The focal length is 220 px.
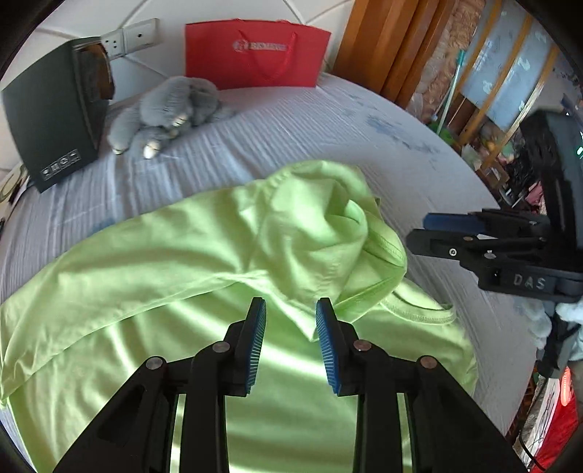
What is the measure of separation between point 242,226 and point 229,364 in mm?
127

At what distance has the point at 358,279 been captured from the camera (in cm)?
16.7

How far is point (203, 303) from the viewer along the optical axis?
0.153 meters

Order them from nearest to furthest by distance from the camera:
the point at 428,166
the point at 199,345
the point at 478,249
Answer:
the point at 478,249 → the point at 199,345 → the point at 428,166

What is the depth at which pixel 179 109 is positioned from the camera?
20.8 cm

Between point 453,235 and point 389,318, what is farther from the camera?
point 389,318

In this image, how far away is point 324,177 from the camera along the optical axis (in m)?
0.210

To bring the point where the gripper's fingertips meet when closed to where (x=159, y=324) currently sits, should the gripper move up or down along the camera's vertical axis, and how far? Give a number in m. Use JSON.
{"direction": "down", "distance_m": 0.021}

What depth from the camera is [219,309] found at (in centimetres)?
15.4

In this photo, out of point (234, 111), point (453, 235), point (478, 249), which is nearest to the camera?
point (478, 249)

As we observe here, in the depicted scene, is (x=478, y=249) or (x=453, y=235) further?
(x=453, y=235)

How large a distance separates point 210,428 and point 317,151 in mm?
294

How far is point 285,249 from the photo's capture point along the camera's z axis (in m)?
0.177

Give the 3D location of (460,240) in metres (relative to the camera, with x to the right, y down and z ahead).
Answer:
(0.108, -0.005, 0.114)

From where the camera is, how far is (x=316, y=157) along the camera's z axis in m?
0.266

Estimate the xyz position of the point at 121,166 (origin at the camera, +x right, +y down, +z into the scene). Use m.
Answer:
(-0.209, -0.103, 0.208)

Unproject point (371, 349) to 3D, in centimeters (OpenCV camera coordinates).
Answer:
(3.1, 3.7, 7.4)

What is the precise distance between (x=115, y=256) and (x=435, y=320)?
29.4cm

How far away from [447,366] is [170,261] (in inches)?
10.71

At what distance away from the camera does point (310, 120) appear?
314 mm

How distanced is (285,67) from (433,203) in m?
0.364

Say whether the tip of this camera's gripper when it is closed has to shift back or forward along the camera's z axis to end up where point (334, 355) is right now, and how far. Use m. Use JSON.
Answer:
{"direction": "back", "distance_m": 0.056}

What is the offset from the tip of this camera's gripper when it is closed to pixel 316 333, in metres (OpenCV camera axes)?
(0.019, 0.024, 0.019)

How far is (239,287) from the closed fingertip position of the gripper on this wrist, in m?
0.052

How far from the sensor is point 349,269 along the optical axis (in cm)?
16.1

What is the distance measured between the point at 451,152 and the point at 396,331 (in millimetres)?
491

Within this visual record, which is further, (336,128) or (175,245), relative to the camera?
(336,128)
